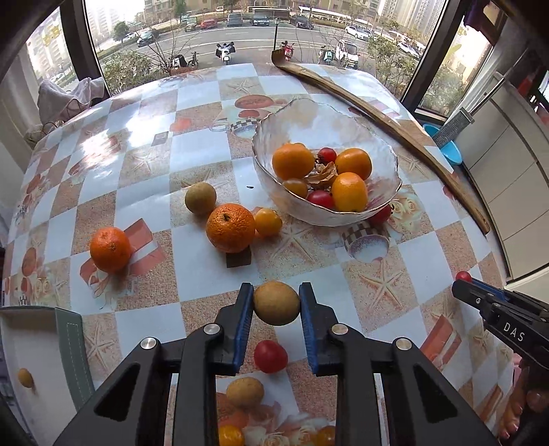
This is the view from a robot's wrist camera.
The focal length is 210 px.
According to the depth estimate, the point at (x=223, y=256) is 6 in from the camera.
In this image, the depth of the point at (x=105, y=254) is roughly 5 in.
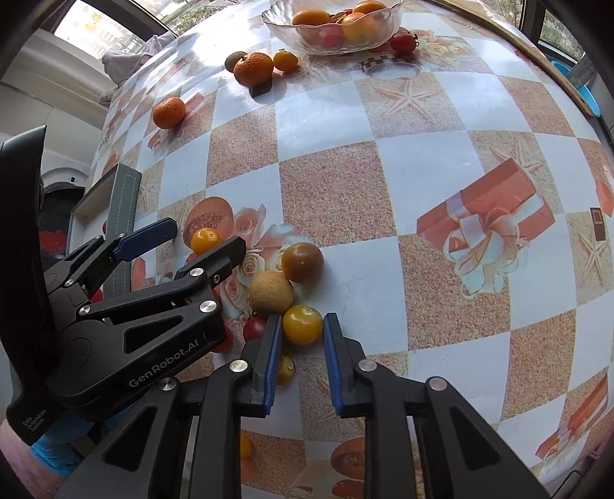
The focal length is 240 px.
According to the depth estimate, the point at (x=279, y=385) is 5 in from the camera.
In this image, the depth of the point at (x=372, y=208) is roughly 5 in.
